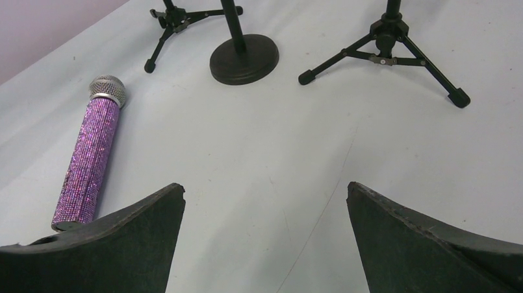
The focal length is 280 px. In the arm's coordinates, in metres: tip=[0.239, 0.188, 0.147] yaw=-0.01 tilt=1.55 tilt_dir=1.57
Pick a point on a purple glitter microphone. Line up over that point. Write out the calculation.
Purple glitter microphone: pixel (75, 210)
Where the gripper would land: (296, 265)
Error right in the image ≈ -0.231 m
Error up in the image ≈ 0.059 m
Image right, in the arm's axes = (cos(yaw), sin(yaw)) = (cos(-0.01), sin(-0.01)) = (1.000, -0.010)
Image up, in the arm's axes = (-sin(yaw), cos(yaw)) = (0.010, 1.000)
Move = error right × image right + error up × image up = -0.231 × (1.000, -0.010) + 0.059 × (0.010, 1.000) = (-0.230, 0.061) m
Goal = tip + move = (0.239, 0.188) + (-0.230, 0.061) = (0.009, 0.249) m
Distance to move = √((-0.230)² + 0.061²) = 0.238 m
Lined up already (within 0.02 m)? 0.238 ≥ 0.02, so no
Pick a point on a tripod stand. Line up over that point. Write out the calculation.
Tripod stand: pixel (388, 32)
Where the gripper would land: (296, 265)
Error right in the image ≈ 0.131 m
Error up in the image ≈ 0.232 m
Image right, in the arm's axes = (cos(yaw), sin(yaw)) = (cos(-0.01), sin(-0.01)) = (1.000, -0.010)
Image up, in the arm's axes = (-sin(yaw), cos(yaw)) = (0.010, 1.000)
Move = error right × image right + error up × image up = 0.131 × (1.000, -0.010) + 0.232 × (0.010, 1.000) = (0.133, 0.231) m
Goal = tip + move = (0.239, 0.188) + (0.133, 0.231) = (0.372, 0.419) m
Distance to move = √(0.133² + 0.231²) = 0.267 m
Lined up already (within 0.02 m)? 0.267 ≥ 0.02, so no
